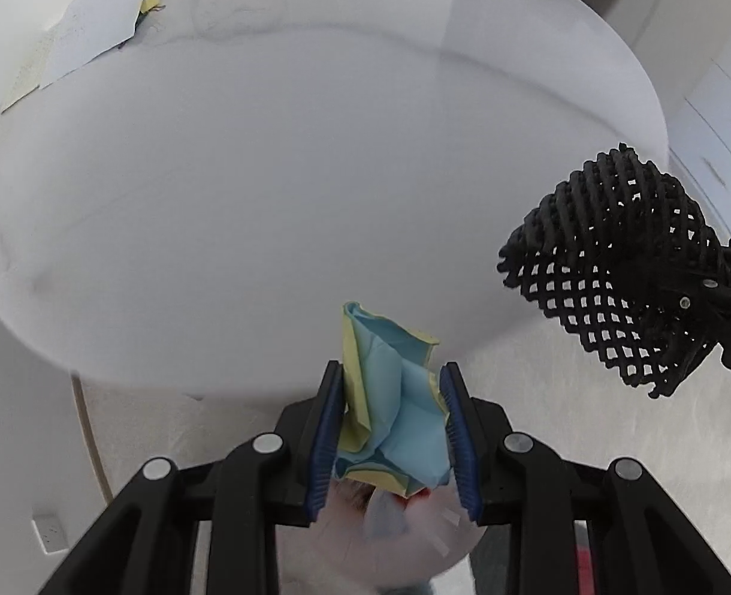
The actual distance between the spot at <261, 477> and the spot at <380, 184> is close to 25 cm.
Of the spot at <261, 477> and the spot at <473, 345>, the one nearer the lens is the spot at <261, 477>.
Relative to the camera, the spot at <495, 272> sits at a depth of 25 cm.
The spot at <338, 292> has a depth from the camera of 24 cm.
